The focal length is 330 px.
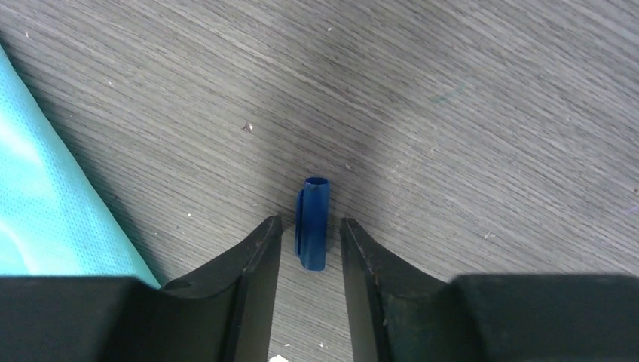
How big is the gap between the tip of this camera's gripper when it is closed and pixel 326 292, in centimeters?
4.0

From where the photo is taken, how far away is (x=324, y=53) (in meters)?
0.125

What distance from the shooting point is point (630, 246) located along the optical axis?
0.476 feet

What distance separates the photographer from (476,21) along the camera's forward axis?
0.118 metres

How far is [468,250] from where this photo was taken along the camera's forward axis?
151 mm

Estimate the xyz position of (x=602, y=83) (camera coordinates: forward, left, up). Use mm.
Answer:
(123, -109, 39)

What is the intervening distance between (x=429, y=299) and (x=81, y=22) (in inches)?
6.18

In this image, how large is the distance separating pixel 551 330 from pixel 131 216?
0.167 meters

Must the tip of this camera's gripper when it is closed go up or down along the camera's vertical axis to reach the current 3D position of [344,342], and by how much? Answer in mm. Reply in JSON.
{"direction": "down", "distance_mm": 67}

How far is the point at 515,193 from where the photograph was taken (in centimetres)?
14.0

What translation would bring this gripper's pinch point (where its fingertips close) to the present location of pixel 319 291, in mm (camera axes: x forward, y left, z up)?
(15, -5, -36)

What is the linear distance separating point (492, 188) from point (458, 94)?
0.044m

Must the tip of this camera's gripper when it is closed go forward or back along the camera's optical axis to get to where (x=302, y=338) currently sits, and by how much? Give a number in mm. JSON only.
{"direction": "forward", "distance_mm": 26}

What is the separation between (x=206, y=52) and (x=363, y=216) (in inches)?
3.74

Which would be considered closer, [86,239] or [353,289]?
[353,289]

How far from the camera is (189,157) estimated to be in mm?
143

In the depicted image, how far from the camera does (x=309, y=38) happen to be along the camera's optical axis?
0.124 meters

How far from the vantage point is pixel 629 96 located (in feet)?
0.406

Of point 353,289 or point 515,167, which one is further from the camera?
point 515,167

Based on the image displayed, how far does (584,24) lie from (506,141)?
1.85 inches

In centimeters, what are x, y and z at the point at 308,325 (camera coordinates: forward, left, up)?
(17.2, 0.4, -7.4)

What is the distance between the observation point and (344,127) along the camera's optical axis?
0.134m

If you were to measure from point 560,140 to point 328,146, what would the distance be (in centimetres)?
9.4

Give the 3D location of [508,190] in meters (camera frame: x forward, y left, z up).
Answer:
(0.140, -0.083, -0.002)
